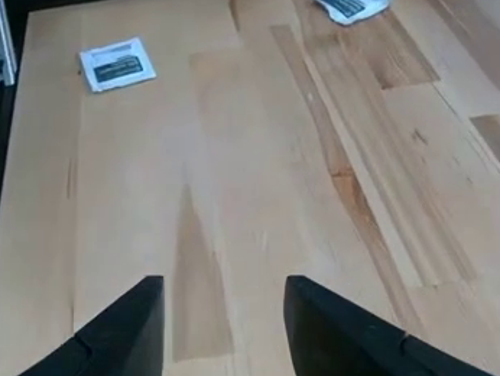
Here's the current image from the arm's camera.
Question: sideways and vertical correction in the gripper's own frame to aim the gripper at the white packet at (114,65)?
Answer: left 6.8 centimeters; up 3.4 centimeters

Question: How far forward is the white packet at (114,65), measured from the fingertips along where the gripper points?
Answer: 29.4 centimeters

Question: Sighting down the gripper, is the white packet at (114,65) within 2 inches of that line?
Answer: no

